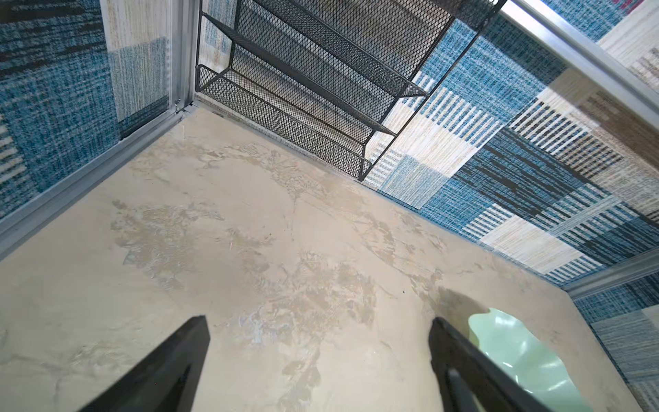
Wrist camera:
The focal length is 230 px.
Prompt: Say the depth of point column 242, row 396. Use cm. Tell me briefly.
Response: The camera is separated from point column 242, row 396 by 23.6 centimetres.

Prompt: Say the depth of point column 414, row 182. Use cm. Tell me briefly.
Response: The camera is separated from point column 414, row 182 by 58.8 centimetres.

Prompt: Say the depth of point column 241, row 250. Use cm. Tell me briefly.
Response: The camera is separated from point column 241, row 250 by 33.4 centimetres.

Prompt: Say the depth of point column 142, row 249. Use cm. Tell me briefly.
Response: The camera is separated from point column 142, row 249 by 28.0 centimetres.

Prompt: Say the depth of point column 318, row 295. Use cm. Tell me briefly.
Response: The camera is separated from point column 318, row 295 by 34.1 centimetres.

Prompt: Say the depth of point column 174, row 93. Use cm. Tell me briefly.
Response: The camera is separated from point column 174, row 93 by 50.1 centimetres.

